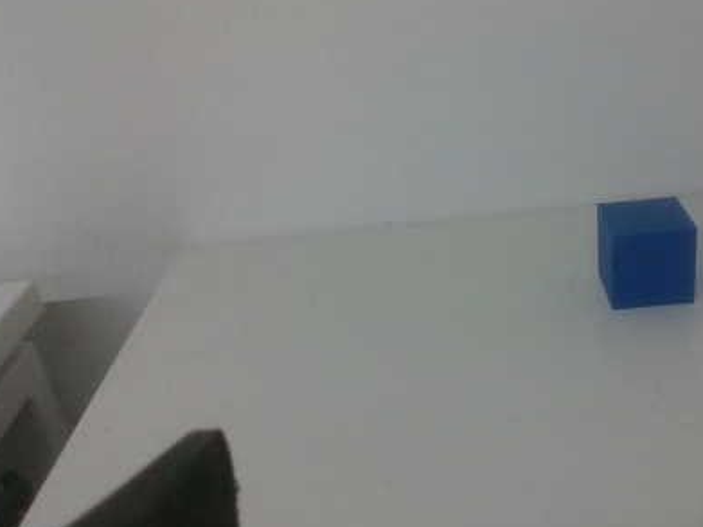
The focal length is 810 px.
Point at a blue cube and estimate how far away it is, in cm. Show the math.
Pixel: (646, 225)
Endpoints: (646, 200), (650, 305)
Span in the image = sqrt((650 - 646)**2 + (305 - 200)**2) = 105 px
Real span ~ 6.6 cm
Distance = focal length * real span / span in the image = 810 * 6.6 / 105 = 50.9 cm
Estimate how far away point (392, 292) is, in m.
0.544
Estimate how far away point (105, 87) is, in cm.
58.1
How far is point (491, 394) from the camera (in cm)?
43.0
